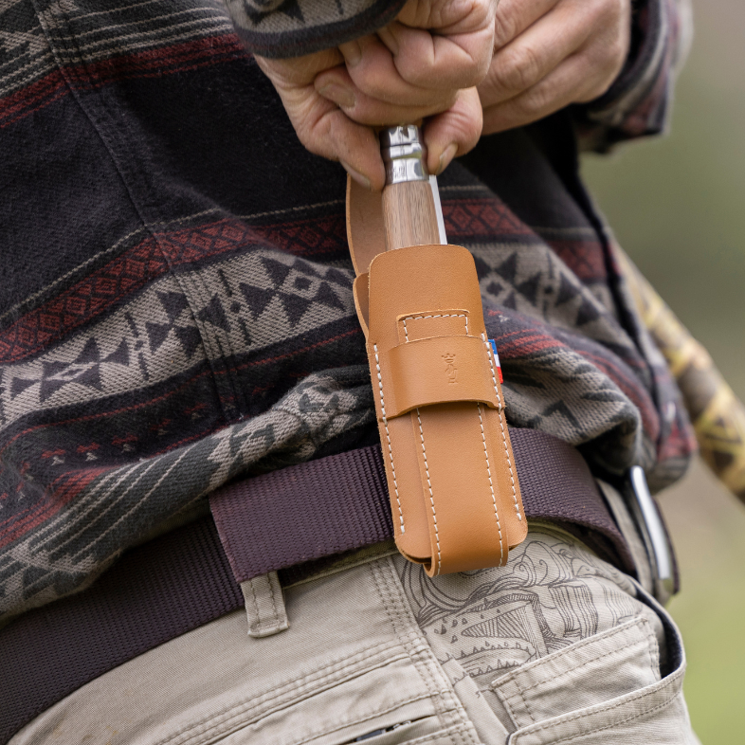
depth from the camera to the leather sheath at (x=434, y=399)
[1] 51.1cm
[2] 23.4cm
1
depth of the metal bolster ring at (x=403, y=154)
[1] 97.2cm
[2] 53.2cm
2
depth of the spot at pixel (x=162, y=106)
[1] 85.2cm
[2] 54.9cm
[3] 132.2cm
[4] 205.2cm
2
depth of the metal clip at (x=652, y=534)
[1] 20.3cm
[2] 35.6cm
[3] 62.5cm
3
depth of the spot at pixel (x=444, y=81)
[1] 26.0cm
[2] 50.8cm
2
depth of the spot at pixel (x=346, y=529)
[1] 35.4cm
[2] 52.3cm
2
